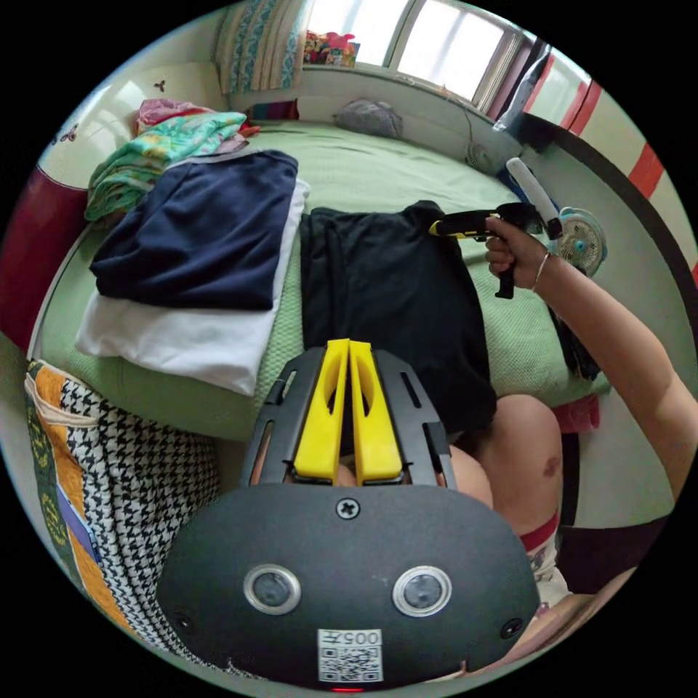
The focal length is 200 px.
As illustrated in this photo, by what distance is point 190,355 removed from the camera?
192 millimetres

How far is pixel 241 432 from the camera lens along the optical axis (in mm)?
237

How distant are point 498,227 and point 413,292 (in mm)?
161

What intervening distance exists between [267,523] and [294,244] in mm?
336

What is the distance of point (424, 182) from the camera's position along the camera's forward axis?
51.8cm

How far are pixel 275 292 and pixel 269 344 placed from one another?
7.0 cm

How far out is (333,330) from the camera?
256 mm

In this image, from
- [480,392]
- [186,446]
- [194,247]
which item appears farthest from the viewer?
[186,446]

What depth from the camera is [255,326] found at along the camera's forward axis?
22.8 cm

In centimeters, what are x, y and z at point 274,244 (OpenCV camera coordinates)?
(-10.4, -14.5, 23.9)

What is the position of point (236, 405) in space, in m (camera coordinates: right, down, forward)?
(-0.143, 0.064, 0.223)

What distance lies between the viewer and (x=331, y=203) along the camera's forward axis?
13.60 inches

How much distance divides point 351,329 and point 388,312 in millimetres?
61

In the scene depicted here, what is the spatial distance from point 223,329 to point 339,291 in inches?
6.15

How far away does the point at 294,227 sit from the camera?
0.276 meters

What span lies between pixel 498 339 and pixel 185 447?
0.696m

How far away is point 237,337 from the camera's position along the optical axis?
21.5cm

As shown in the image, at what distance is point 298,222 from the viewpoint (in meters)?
0.283

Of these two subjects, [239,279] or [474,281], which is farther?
[474,281]

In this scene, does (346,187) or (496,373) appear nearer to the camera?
(496,373)

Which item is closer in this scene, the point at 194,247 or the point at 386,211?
the point at 194,247

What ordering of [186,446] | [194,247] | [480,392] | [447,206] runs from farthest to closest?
1. [447,206]
2. [186,446]
3. [480,392]
4. [194,247]

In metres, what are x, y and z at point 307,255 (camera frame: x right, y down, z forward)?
(-0.066, -0.142, 0.273)
